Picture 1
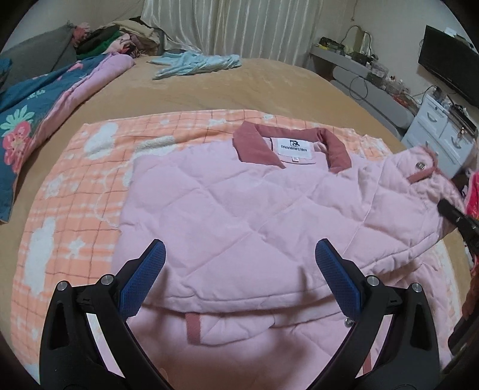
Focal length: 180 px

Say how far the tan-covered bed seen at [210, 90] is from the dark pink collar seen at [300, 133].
About 37.9 centimeters.
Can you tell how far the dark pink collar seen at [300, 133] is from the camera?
Close to 37.1 centimeters.
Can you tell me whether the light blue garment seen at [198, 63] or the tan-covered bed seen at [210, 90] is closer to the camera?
The tan-covered bed is closer.
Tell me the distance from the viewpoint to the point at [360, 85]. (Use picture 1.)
Roughly 130.5 centimeters from the viewpoint.
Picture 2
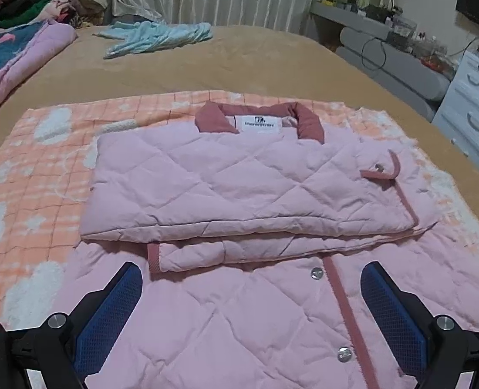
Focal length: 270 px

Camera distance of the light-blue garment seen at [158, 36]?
Maybe 90.8 centimeters.
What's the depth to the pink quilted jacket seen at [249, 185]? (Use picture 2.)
Around 30.0 centimeters.
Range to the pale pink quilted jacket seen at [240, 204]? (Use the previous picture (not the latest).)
18.9 centimeters.
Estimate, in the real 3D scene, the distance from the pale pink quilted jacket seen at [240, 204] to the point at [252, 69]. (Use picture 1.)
I'd say 98.4 centimeters.
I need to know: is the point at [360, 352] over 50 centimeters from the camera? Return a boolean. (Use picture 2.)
False
